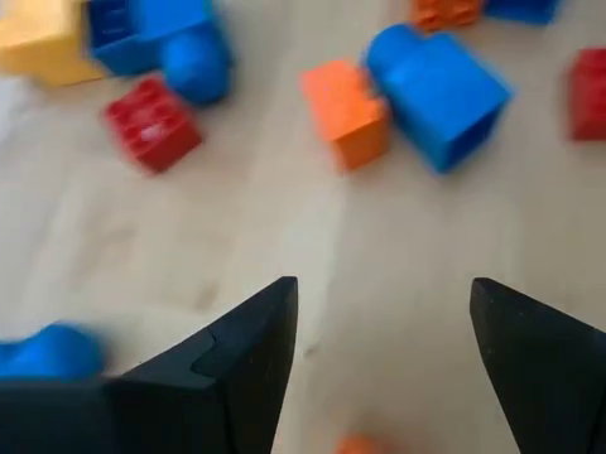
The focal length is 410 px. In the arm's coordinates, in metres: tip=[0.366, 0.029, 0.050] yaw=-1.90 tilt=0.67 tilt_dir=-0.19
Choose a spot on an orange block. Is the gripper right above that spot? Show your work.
Orange block: at (350, 112)
Spot straight below the gripper: (388, 322)
Offset right in the image ≈ -0.011 m
Offset up in the image ≈ 0.075 m
Image right, in the arm's axes = (cos(yaw), sin(yaw)) = (cos(-1.90), sin(-1.90)) = (-0.323, -0.946)
Image up, in the arm's axes = (-sin(yaw), cos(yaw)) = (0.946, -0.323)
Move = offset right × image right + offset up × image up = -0.011 × (-0.323, -0.946) + 0.075 × (0.946, -0.323) = (0.075, -0.014) m
New position = tip + move = (0.366, 0.029) + (0.075, -0.014) = (0.441, 0.015) m
Distance to move = √(0.075² + (-0.014)²) = 0.076 m
Lined up (within 0.02 m)? 0.076 ≥ 0.02, so no
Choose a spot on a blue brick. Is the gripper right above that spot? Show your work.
Blue brick: at (446, 92)
Spot straight below the gripper: (388, 322)
Offset right in the image ≈ 0.025 m
Offset up in the image ≈ 0.081 m
Image right, in the arm's axes = (cos(yaw), sin(yaw)) = (cos(-1.90), sin(-1.90)) = (-0.323, -0.946)
Image up, in the arm's axes = (-sin(yaw), cos(yaw)) = (0.946, -0.323)
Move = offset right × image right + offset up × image up = 0.025 × (-0.323, -0.946) + 0.081 × (0.946, -0.323) = (0.069, -0.050) m
New position = tip + move = (0.366, 0.029) + (0.069, -0.050) = (0.435, -0.021) m
Distance to move = √(0.069² + (-0.050)²) = 0.085 m
Lined up (within 0.02 m)? 0.085 ≥ 0.02, so no
